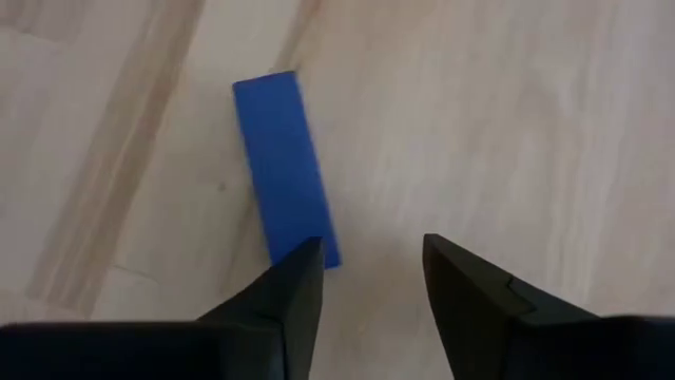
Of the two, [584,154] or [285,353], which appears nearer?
[285,353]

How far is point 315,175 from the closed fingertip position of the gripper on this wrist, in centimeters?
3.6

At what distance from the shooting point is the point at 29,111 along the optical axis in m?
0.139

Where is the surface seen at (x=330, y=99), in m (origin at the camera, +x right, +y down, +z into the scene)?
(-0.003, -0.039, 0.143)

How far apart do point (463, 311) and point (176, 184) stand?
0.116 meters

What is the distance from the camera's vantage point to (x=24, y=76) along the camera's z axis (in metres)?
0.141

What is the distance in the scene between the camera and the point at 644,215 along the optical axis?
0.142 meters

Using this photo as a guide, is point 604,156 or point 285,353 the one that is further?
point 604,156

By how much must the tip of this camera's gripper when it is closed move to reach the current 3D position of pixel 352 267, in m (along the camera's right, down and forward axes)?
(-0.005, 0.011, 0.028)

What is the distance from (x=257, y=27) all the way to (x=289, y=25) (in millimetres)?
13

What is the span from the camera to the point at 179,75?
14.3 centimetres

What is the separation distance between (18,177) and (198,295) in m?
0.087

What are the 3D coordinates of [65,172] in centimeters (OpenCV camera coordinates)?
(-11.0, -0.8, 13.7)

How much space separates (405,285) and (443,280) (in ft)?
0.170

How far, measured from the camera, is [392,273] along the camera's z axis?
0.137 metres

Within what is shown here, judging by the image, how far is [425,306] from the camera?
0.446 feet

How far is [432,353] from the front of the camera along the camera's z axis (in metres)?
0.134

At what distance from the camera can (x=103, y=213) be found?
13.6 cm

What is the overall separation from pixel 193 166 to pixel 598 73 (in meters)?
0.177

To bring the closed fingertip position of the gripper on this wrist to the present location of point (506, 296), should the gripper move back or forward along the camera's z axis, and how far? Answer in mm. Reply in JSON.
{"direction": "back", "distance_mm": 43}

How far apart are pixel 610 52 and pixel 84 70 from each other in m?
0.225

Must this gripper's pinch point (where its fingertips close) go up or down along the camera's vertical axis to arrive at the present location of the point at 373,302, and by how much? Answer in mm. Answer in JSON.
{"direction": "down", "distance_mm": 25}

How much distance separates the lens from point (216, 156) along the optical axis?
0.140m

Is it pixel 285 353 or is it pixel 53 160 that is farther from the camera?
pixel 53 160

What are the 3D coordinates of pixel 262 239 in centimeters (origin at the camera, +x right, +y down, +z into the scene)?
(-3.1, 1.9, 13.7)
